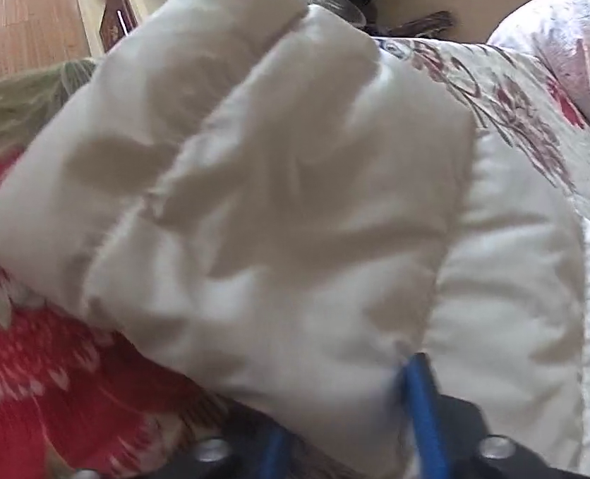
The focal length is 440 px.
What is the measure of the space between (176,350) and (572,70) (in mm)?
470

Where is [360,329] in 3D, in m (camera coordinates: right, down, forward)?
(0.017, 0.024, 0.111)

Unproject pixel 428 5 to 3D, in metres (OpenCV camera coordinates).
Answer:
(0.239, -0.452, 0.711)

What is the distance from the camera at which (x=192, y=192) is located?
10.3 centimetres

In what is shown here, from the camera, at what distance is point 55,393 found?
10.2cm

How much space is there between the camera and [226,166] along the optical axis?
0.347ft

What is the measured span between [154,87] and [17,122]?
78 mm

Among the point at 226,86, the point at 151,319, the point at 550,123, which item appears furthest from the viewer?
the point at 550,123

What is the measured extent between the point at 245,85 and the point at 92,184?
0.049 m

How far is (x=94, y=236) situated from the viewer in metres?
0.095

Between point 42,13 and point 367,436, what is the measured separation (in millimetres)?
1679

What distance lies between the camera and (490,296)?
0.442ft

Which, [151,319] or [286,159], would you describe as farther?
[286,159]

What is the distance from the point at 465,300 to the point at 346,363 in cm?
5.2

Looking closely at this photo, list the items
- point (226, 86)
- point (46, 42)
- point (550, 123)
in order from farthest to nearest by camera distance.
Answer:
point (46, 42), point (550, 123), point (226, 86)

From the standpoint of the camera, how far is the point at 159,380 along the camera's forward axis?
4.69 inches

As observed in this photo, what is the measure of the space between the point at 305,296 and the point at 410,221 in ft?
0.145

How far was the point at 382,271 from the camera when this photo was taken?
122mm

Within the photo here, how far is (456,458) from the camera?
0.071m

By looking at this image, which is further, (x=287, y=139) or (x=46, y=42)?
(x=46, y=42)

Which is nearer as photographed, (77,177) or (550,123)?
(77,177)

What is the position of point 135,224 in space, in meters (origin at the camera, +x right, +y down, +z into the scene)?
(-0.038, -0.004, 0.097)

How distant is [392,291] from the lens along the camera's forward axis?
121 mm
